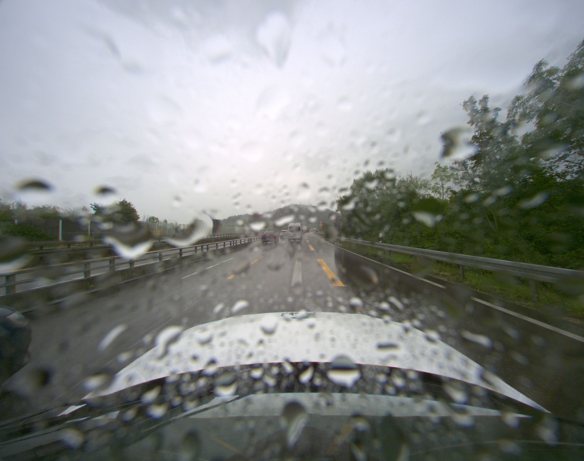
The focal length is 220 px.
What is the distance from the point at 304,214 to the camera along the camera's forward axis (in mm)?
54354

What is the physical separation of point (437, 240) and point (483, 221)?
2.61 metres

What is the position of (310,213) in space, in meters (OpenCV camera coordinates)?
(3.67, -3.83, 54.17)

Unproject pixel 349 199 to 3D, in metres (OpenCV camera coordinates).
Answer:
(8.21, -4.55, 33.54)

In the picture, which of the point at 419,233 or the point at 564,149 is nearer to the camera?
the point at 564,149

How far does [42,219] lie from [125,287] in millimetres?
41497

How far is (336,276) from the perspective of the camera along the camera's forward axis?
7.37 metres

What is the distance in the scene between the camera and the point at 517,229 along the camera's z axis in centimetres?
896

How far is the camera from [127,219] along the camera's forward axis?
1900 inches

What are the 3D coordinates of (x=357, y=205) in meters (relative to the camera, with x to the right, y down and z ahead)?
(9.15, -3.43, 32.63)

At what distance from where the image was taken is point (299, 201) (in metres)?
54.0

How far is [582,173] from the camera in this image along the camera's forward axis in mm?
7091

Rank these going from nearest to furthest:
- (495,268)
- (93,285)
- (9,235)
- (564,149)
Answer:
(495,268), (93,285), (564,149), (9,235)

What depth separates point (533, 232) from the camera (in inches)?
334

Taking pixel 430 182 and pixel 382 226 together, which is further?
pixel 382 226

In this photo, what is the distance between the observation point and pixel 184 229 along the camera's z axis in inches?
2516

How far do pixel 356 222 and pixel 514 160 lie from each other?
22.6 m

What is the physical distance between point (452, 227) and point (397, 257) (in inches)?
133

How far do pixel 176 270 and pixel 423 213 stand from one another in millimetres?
15695

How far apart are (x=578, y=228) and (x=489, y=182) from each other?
320 centimetres

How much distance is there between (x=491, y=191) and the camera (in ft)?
32.7

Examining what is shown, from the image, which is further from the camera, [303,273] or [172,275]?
[172,275]

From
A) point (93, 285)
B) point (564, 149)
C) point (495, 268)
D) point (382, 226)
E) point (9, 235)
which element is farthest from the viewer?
point (9, 235)
